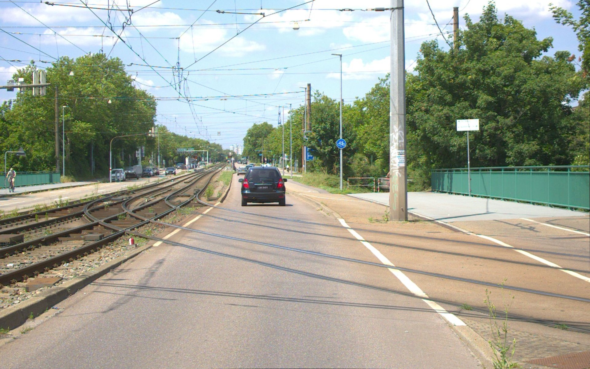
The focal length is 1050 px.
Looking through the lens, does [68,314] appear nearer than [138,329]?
No

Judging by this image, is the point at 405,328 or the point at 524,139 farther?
the point at 524,139

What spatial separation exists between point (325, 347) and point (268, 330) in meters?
1.04

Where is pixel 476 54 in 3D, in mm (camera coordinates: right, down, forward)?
(9545, -6530, 54907)

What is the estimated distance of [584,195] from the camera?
1213 inches

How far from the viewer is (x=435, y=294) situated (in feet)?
41.8

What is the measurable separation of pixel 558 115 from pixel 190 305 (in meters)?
46.3

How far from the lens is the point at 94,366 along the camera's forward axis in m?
8.05

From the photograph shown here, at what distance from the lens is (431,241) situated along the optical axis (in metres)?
21.0

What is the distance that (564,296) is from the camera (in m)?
12.6

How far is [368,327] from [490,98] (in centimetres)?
4406

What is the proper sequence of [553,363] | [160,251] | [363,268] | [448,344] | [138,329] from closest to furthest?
[553,363] < [448,344] < [138,329] < [363,268] < [160,251]

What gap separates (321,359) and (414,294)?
4.69m

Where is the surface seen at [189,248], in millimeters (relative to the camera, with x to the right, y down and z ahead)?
(-1943, 1257, 19728)

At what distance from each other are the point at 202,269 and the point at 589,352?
7.91m

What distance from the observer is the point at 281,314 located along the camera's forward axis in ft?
35.8

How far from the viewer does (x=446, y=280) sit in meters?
14.2

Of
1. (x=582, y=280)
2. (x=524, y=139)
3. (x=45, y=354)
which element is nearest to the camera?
(x=45, y=354)

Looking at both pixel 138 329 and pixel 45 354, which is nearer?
pixel 45 354

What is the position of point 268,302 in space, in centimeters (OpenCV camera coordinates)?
(-27, 136, 1180)

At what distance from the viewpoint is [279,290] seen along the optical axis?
13179mm

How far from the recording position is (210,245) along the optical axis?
66.8 ft

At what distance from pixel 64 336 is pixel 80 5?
18.1 m
